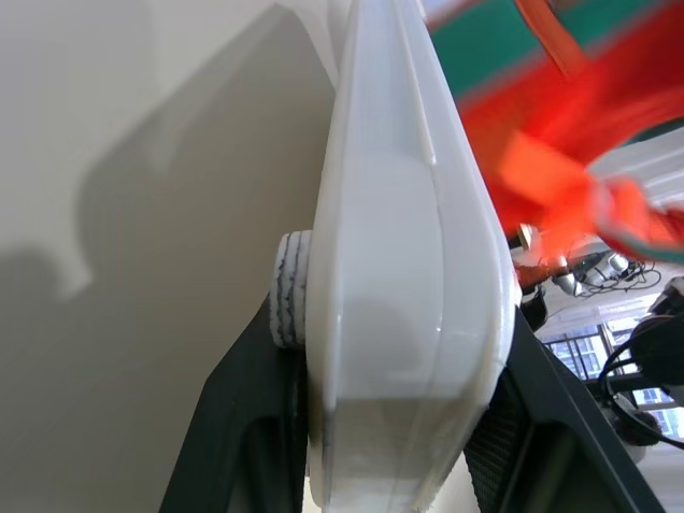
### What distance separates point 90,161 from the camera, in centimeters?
9.6 centimeters

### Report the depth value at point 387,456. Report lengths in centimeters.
7.0 centimeters

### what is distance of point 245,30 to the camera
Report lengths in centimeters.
15.5 centimeters

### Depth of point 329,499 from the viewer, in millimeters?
81 millimeters

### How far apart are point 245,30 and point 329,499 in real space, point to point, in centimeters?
15.4 centimeters

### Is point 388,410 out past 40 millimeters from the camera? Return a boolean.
True

